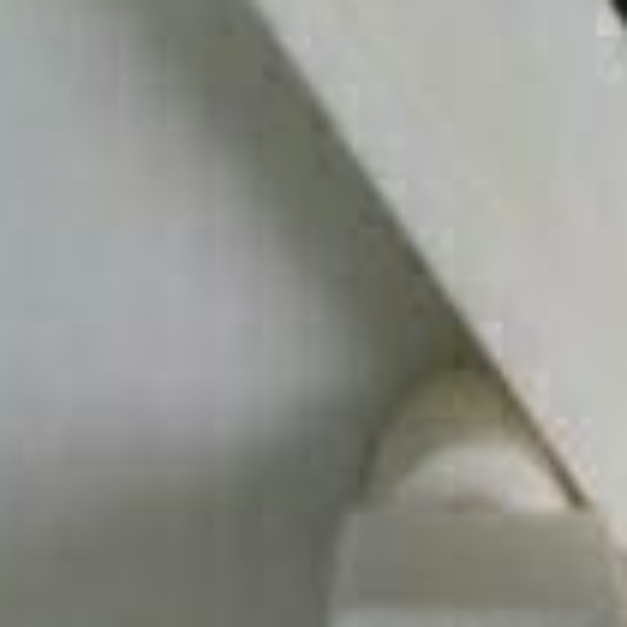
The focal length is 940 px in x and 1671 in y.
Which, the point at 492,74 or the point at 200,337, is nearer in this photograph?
the point at 492,74

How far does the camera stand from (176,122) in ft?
0.464

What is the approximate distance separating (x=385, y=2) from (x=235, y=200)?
0.038 metres

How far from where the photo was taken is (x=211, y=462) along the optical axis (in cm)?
14.7

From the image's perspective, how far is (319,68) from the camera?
4.44 inches

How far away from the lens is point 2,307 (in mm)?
148

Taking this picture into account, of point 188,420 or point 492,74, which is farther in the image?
point 188,420

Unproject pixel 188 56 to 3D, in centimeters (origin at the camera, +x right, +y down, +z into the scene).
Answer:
(-1.8, -2.1, 14.0)

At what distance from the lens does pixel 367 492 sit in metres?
0.145

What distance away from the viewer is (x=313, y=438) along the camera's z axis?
145 mm

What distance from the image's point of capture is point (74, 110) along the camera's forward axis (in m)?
0.143

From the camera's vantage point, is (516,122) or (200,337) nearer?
(516,122)

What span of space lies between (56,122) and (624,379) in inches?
3.29

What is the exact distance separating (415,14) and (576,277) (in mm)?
26

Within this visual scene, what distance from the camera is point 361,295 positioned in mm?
141

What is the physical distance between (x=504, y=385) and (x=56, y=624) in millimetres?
74

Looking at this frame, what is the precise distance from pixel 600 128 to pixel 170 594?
0.259ft

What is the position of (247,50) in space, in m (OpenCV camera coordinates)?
(-0.009, -0.021, 0.139)

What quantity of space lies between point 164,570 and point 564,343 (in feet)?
0.225

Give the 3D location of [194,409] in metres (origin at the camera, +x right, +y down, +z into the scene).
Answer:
(-0.018, 0.008, 0.146)

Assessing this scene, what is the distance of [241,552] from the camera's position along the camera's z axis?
0.148 metres
